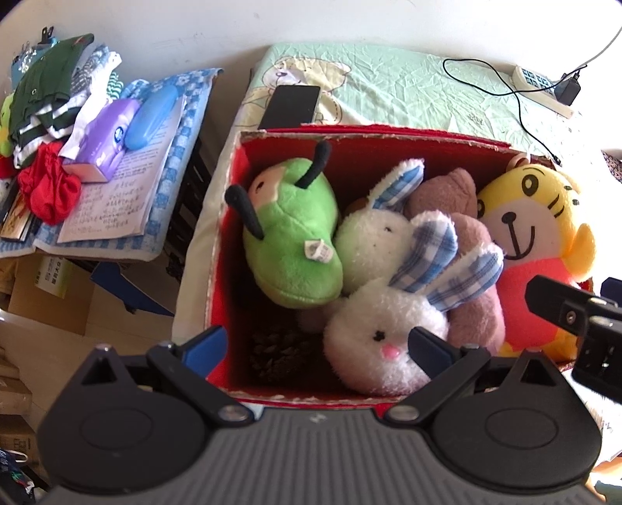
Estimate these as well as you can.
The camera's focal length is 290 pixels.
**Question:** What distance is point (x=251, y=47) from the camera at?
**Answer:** Around 19.5in

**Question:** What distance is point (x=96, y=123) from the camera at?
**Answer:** Around 13.2in

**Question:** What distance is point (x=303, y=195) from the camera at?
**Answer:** Around 7.4in

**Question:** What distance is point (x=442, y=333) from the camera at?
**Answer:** Around 6.2in

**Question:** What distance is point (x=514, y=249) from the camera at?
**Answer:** Around 7.3in

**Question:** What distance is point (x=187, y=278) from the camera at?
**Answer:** Around 11.8in

